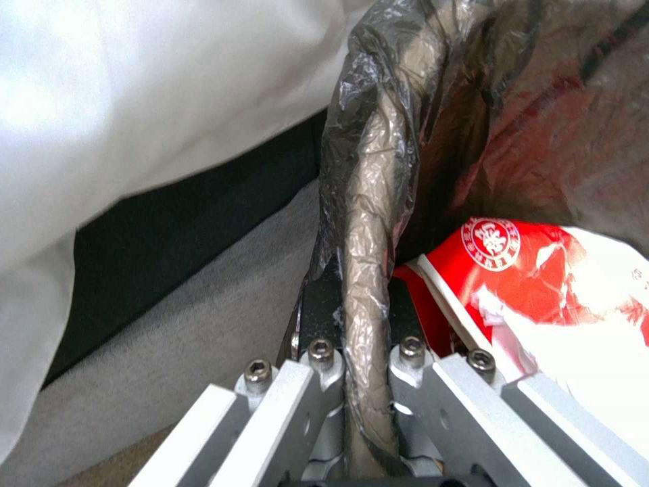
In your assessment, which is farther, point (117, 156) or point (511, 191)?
point (511, 191)

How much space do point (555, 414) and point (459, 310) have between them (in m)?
0.10

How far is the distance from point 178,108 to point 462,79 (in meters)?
0.12

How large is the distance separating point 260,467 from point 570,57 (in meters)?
0.18

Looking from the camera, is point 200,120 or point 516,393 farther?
point 200,120

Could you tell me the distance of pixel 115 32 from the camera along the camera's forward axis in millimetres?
109

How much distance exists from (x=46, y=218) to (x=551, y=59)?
217 millimetres

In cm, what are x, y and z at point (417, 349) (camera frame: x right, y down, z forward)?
(2.8, 2.2, 9.6)

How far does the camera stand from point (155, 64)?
0.12 meters

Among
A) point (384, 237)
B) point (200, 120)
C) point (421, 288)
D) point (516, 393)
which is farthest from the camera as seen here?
point (421, 288)

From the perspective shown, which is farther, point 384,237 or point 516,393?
point 384,237

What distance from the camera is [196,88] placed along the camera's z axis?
0.14 meters

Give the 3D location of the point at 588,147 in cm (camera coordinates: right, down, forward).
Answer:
(14.2, -4.0, 17.3)

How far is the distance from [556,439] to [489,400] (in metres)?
0.01

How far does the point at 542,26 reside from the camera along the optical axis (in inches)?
5.34

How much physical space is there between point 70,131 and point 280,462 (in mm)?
109

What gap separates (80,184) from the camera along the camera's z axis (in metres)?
0.13

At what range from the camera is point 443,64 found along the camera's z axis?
11.6 centimetres

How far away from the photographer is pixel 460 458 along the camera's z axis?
0.08 metres

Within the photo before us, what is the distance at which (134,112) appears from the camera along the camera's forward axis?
0.410 ft

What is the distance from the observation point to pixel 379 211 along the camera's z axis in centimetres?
10.6

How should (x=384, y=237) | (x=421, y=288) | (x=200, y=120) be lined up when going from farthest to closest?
(x=421, y=288) → (x=200, y=120) → (x=384, y=237)

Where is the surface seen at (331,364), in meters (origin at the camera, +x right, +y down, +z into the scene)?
(0.003, 0.026, 0.098)
